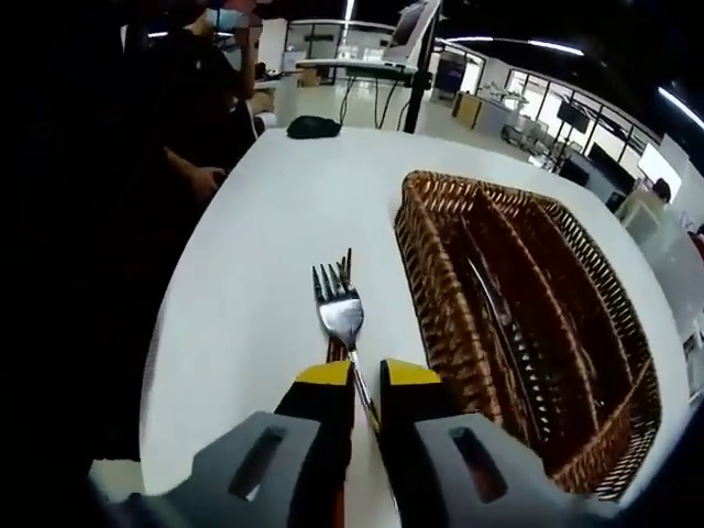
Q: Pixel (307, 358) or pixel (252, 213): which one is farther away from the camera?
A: Probably pixel (252, 213).
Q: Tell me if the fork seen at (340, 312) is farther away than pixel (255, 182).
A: No
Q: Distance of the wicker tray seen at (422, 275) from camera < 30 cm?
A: Yes
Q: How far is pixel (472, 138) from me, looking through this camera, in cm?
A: It's about 345.2 cm away.
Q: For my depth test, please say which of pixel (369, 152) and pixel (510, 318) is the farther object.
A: Pixel (369, 152) lies farther out.
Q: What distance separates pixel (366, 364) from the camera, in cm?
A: About 13.2 cm from the camera.
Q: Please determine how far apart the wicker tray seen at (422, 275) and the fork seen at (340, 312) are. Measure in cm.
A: My estimate is 6.1 cm.
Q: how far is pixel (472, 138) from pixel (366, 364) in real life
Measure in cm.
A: 443.1 cm
